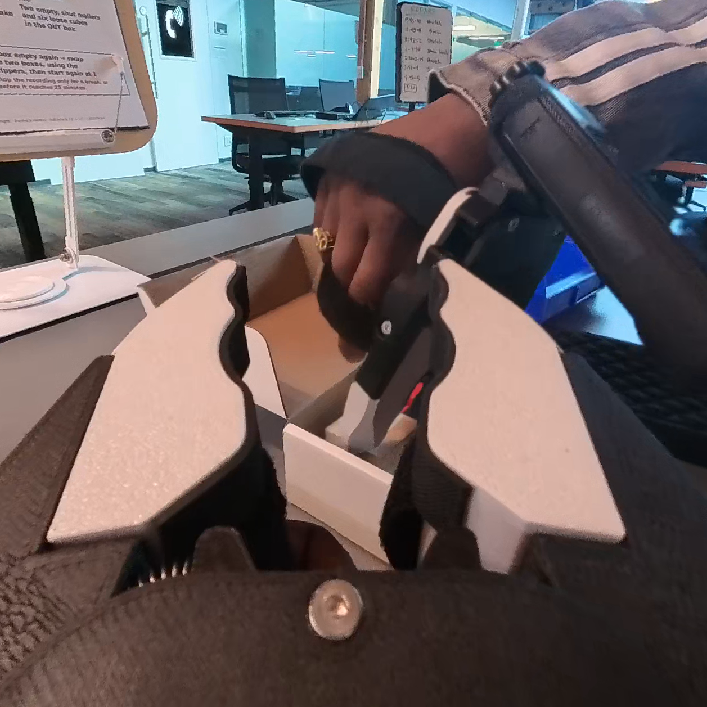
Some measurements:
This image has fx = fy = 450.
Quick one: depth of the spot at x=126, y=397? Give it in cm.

8.2 centimetres

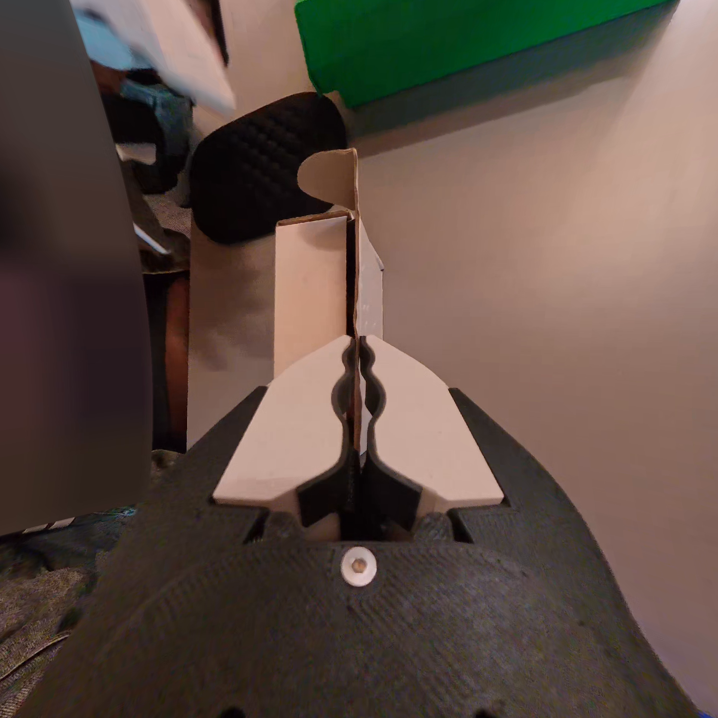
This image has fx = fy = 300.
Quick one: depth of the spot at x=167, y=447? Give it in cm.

40.8 centimetres

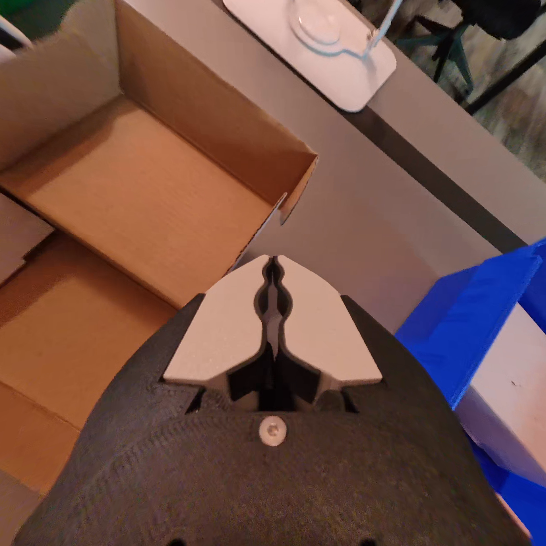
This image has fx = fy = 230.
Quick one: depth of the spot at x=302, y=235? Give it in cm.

24.3 centimetres

